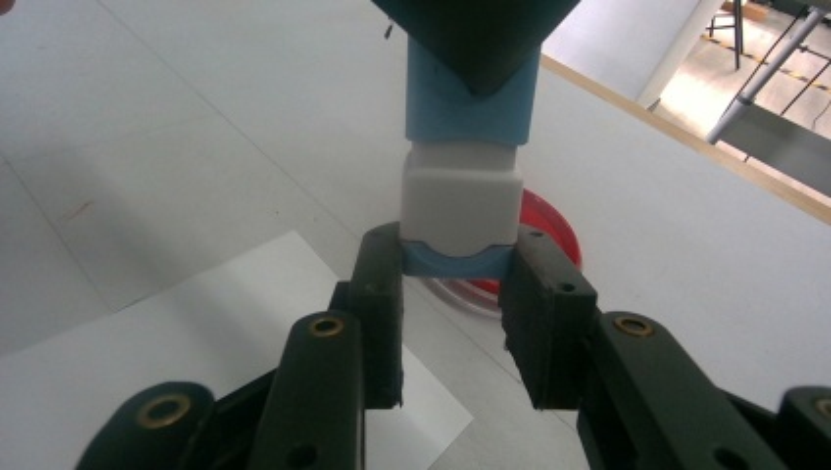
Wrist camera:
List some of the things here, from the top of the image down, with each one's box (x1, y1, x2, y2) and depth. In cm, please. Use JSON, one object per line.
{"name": "red tape roll", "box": [470, 190, 582, 296], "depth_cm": 21.2}
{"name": "white paper sheet", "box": [0, 233, 472, 470], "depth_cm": 14.6}

